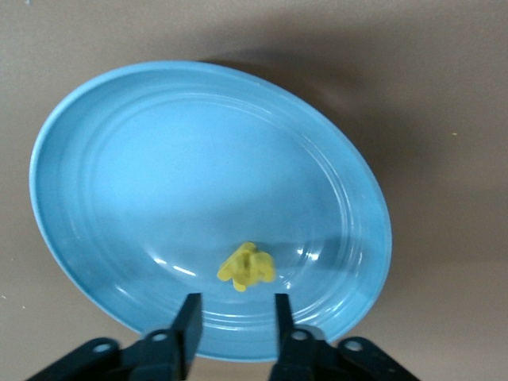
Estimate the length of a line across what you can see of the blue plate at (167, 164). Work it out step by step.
True size ~ 18.5 cm
Edges: (35, 143), (386, 276)
Size in pixels = sqrt((386 - 35)**2 + (276 - 143)**2) = 375 px
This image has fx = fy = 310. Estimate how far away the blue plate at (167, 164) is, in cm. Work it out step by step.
Depth = focal length * true size / size in pixels = 310 * 18.5 / 375 = 15.3 cm
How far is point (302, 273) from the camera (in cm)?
18.8
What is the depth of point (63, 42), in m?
0.149
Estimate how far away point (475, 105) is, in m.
0.136
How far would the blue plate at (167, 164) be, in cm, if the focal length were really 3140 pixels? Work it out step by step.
Depth = focal length * true size / size in pixels = 3140 * 18.5 / 375 = 154.9 cm
